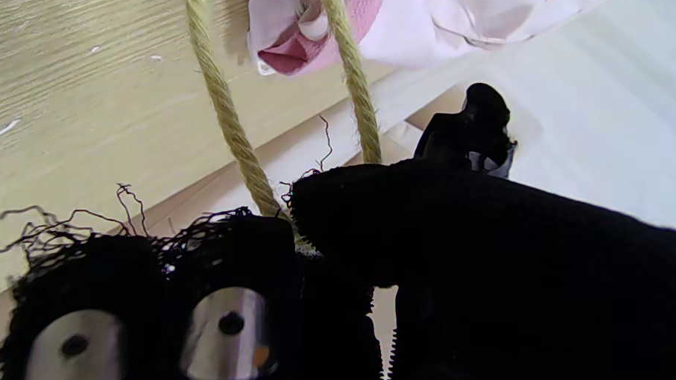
How distant is pixel <282, 176> from pixel <526, 158>?
[A] 459 mm [B] 1065 mm [C] 302 mm [D] 699 mm
C
what is distance of pixel <526, 158> to the camera
[A] 719 mm [B] 511 mm [C] 1012 mm [D] 1425 mm
B
For this image, determine the depth of pixel <282, 176>.
[A] 764 mm [B] 461 mm [C] 1266 mm
B
How far back from the lens is pixel <233, 334>?
[A] 20 mm [B] 11 mm [C] 39 mm [D] 74 mm
D
Range to pixel <393, 152>?
[A] 495 mm [B] 350 mm
A
